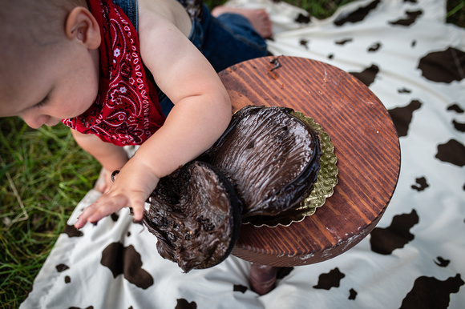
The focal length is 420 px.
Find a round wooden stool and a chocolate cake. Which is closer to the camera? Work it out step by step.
Round wooden stool: at (351, 150), depth ≈ 60.6 cm
Chocolate cake: at (232, 185), depth ≈ 55.1 cm
Compare the depths: 55.1 < 60.6
Closer to the camera: chocolate cake
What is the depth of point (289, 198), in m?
0.537
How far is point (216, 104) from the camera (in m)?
0.566
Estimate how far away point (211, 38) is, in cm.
88.9
